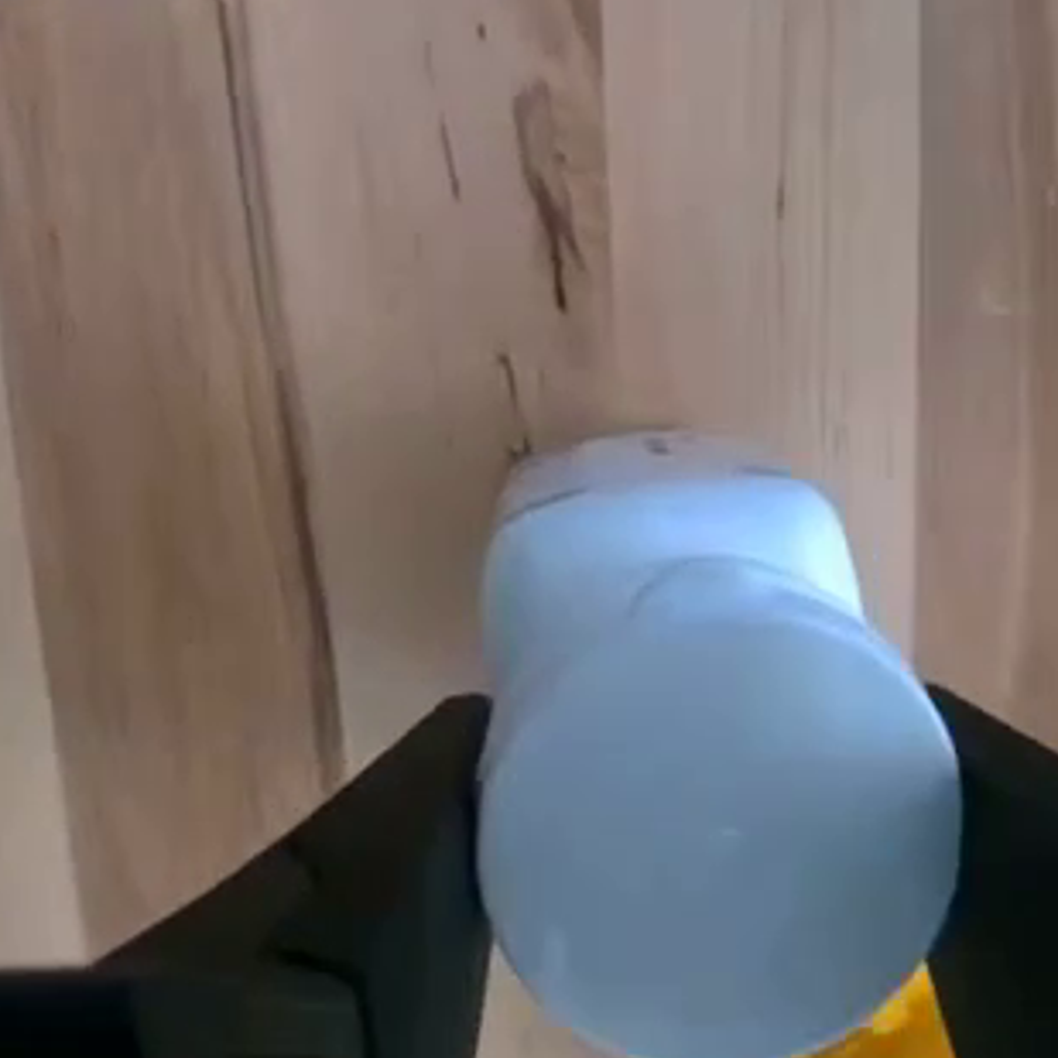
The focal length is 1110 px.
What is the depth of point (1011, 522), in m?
0.169
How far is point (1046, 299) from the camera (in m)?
0.162
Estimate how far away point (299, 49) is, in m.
0.151
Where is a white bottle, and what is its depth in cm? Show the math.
Pixel: (720, 772)
Endpoints: (484, 753), (950, 753)
Span in pixels = 950 - 484 = 466 px
Physical span ~ 3.5 cm
Distance from the camera = focal length * physical span / span in pixels = 1110 * 3.5 / 466 = 8.3 cm
